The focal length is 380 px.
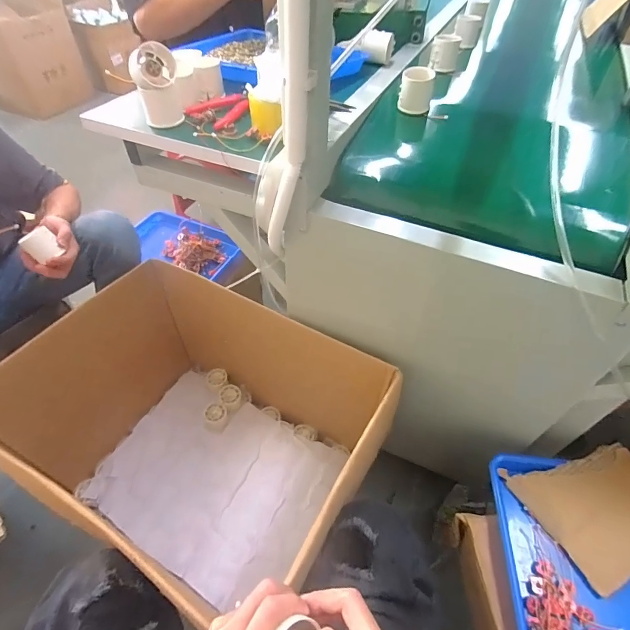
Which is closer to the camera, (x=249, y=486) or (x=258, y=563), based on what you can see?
(x=258, y=563)

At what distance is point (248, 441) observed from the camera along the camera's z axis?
92.5 cm

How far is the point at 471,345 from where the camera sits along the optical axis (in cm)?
75.7

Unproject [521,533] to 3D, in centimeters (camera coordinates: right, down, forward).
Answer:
(31.4, 33.2, 58.1)

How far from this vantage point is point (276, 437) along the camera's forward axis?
0.94 meters

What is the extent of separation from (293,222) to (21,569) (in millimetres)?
976

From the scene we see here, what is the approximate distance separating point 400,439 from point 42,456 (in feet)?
2.47

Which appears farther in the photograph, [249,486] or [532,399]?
[249,486]

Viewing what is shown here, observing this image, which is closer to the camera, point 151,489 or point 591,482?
point 591,482

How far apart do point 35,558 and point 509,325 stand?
1.14m

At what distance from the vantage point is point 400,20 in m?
0.84

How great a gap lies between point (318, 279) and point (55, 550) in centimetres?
88.6

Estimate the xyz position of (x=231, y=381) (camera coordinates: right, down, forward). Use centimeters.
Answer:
(-22.6, 17.9, 103.0)

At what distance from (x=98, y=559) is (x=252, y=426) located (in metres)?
0.45

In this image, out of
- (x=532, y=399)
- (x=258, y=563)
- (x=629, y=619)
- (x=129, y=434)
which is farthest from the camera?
(x=129, y=434)

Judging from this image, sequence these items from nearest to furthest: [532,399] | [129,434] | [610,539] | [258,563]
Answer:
[610,539] → [532,399] → [258,563] → [129,434]

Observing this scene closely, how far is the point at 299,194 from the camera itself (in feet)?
1.68

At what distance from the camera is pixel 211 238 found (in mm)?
1075

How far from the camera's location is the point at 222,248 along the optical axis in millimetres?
1053

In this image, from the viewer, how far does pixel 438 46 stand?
29.00 inches

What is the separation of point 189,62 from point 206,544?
2.935 ft

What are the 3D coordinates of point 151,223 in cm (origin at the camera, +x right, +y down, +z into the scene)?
(-48.3, -27.0, 112.9)

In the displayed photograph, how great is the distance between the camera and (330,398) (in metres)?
0.95
